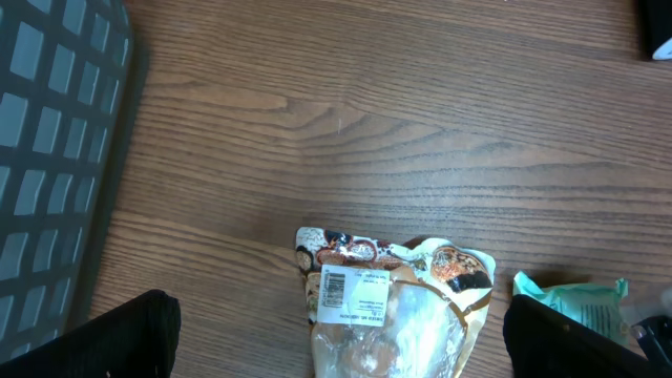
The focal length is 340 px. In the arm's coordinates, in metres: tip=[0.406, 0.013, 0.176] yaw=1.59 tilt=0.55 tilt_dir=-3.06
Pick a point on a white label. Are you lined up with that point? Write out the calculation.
White label: at (353, 287)
Where the gripper would land: (344, 255)
Gap right in the image: about 0.007 m
Gap up in the image: about -0.021 m
Image right, in the arm's axes = (cos(yaw), sin(yaw)) = (cos(1.59), sin(1.59)) = (-0.019, 1.000)
Image up, in the arm's axes = (-sin(yaw), cos(yaw)) = (-1.000, -0.019)
Move = gap right * image right + gap up * image up = 0.007 * (-0.019, 1.000) + (-0.021) * (-1.000, -0.019) = (0.021, 0.007) m
Target = tip + move = (0.406, 0.013) + (0.021, 0.007) = (0.427, 0.020) m
Distance to move = sqrt(0.021^2 + 0.007^2) = 0.022 m
Lined up (within 0.02 m)? 0.022 >= 0.02, so no
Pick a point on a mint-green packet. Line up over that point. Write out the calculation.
Mint-green packet: at (584, 300)
Where the gripper would land: (344, 255)
Gap right in the image: about 0.162 m
Gap up in the image: about -0.028 m
Image right, in the arm's axes = (cos(yaw), sin(yaw)) = (cos(1.59), sin(1.59)) = (-0.019, 1.000)
Image up, in the arm's axes = (-sin(yaw), cos(yaw)) = (-1.000, -0.019)
Move = gap right * image right + gap up * image up = 0.162 * (-0.019, 1.000) + (-0.028) * (-1.000, -0.019) = (0.025, 0.163) m
Target = tip + move = (0.406, 0.013) + (0.025, 0.163) = (0.431, 0.176) m
Distance to move = sqrt(0.025^2 + 0.163^2) = 0.165 m
Lined up already (within 0.02 m)? 0.165 >= 0.02, so no
